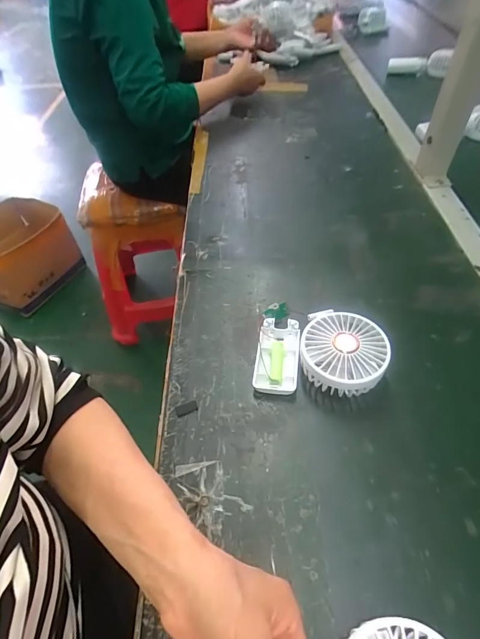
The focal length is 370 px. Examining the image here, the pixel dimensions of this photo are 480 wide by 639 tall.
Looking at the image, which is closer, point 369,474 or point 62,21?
point 369,474

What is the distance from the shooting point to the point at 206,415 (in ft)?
1.235

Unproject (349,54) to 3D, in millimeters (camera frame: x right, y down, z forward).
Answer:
(317, -768, 1070)

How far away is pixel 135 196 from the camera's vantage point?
1015 mm

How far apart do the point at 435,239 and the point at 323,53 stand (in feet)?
2.776

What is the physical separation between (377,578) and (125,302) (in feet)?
3.555

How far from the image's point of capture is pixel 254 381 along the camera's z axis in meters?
0.383

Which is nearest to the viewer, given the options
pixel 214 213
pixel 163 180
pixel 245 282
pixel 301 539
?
pixel 301 539

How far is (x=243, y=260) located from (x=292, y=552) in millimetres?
361

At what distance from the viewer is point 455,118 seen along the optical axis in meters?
0.558

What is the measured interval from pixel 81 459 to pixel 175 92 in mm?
733

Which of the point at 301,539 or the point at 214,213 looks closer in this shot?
the point at 301,539

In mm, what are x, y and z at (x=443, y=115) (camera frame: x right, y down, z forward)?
(305, -307, 556)

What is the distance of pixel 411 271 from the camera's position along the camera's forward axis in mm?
494

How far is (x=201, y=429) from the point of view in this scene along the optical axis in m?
0.368

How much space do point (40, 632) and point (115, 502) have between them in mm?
77

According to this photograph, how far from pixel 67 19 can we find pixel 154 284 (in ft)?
3.227

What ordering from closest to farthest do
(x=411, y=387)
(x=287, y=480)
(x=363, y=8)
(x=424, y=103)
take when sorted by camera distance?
1. (x=287, y=480)
2. (x=411, y=387)
3. (x=424, y=103)
4. (x=363, y=8)

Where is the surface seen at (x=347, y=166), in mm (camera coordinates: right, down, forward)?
(196, -280, 676)

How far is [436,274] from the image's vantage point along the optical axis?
0.490 meters

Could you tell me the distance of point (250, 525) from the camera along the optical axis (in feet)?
1.019

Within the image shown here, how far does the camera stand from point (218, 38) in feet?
3.043

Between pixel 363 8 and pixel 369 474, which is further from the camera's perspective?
pixel 363 8
